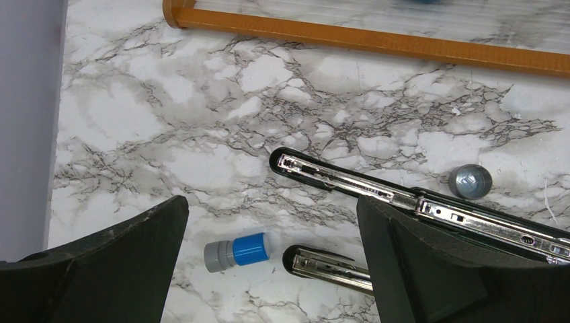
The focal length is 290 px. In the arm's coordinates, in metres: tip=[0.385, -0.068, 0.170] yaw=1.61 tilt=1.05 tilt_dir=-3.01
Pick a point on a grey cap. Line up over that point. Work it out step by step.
Grey cap: at (218, 252)
Where the gripper would land: (302, 208)
Offset right in the picture ≈ -0.080 m
Offset up in the picture ≈ -0.043 m
Picture right, in the arm's axes = (cos(yaw), sin(yaw)) = (cos(1.61), sin(1.61)) = (-0.039, 0.999)
Picture up, in the arm's axes = (-sin(yaw), cos(yaw)) = (-0.999, -0.039)
Move = offset right * picture right + offset up * picture up = -0.080 * (-0.039, 0.999) + (-0.043) * (-0.999, -0.039) = (0.046, -0.078) m
Target = tip + move = (0.385, -0.068) + (0.046, -0.078) = (0.431, -0.146) m
Length of the move = sqrt(0.046^2 + (-0.078)^2) = 0.091 m
Lined up before moving (within 0.02 m)? 0.091 >= 0.02, so no
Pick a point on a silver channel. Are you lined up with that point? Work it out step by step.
Silver channel: at (478, 222)
Where the gripper would land: (302, 208)
Offset right in the picture ≈ 0.154 m
Offset up in the picture ≈ -0.013 m
Picture right, in the arm's axes = (cos(yaw), sin(yaw)) = (cos(1.61), sin(1.61)) = (-0.039, 0.999)
Picture up, in the arm's axes = (-sin(yaw), cos(yaw)) = (-0.999, -0.039)
Move = offset right * picture right + offset up * picture up = 0.154 * (-0.039, 0.999) + (-0.013) * (-0.999, -0.039) = (0.007, 0.154) m
Target = tip + move = (0.385, -0.068) + (0.007, 0.154) = (0.392, 0.086) m
Length of the move = sqrt(0.007^2 + 0.154^2) = 0.154 m
Lined up (within 0.02 m)? 0.154 >= 0.02, so no
